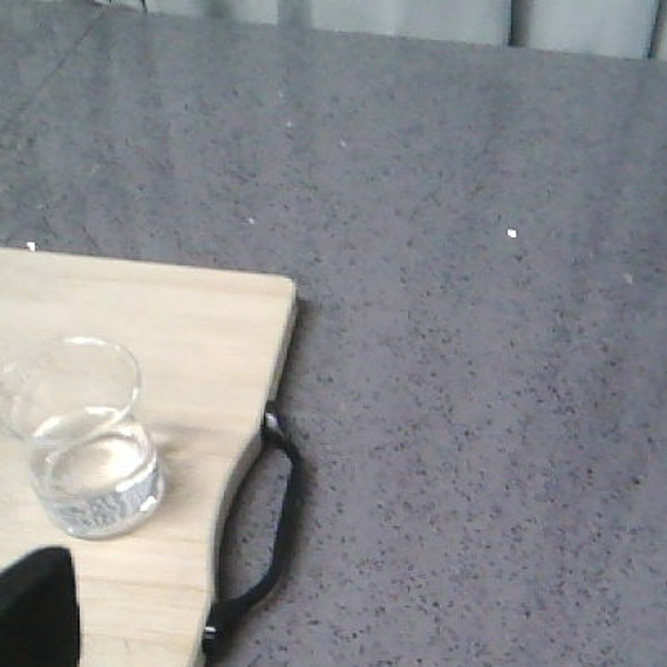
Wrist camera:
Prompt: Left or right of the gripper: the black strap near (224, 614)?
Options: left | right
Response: left

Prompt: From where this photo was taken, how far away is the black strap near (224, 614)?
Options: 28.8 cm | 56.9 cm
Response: 28.8 cm

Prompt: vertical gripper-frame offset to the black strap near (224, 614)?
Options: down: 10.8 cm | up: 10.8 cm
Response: down: 10.8 cm

